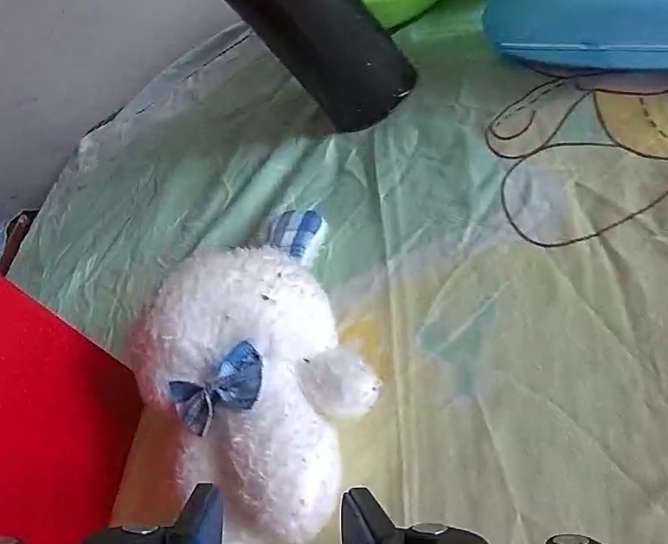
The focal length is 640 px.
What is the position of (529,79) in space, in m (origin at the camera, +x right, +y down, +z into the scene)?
(0.100, -0.099, 0.309)

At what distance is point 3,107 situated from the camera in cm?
73.9

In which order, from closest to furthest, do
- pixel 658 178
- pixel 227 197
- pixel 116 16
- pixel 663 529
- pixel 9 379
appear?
1. pixel 663 529
2. pixel 658 178
3. pixel 9 379
4. pixel 227 197
5. pixel 116 16

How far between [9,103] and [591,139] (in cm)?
71.9

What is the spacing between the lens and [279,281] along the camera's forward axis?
0.236 metres

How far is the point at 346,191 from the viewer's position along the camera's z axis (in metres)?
0.343

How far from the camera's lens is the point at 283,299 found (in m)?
0.234

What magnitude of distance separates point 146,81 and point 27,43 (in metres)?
0.154

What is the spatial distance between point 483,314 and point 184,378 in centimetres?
11.5

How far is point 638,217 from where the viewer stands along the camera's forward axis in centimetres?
22.5

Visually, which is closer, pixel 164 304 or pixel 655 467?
pixel 655 467

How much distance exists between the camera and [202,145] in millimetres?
485

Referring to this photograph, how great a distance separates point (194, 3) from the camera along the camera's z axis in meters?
0.610

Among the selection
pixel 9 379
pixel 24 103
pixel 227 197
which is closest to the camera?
pixel 9 379

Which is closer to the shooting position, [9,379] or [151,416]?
[9,379]

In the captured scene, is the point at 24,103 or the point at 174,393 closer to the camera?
the point at 174,393

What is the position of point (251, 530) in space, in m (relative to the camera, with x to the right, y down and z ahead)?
(-0.027, 0.087, 0.205)

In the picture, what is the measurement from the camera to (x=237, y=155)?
436 millimetres

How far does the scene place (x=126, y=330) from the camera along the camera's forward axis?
0.387 m

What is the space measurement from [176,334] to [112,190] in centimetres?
35.9

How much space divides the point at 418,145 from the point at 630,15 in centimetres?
12.9

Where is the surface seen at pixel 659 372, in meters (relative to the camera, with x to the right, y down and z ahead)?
(0.104, 0.029, 0.185)

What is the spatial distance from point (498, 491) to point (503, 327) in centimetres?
6.4
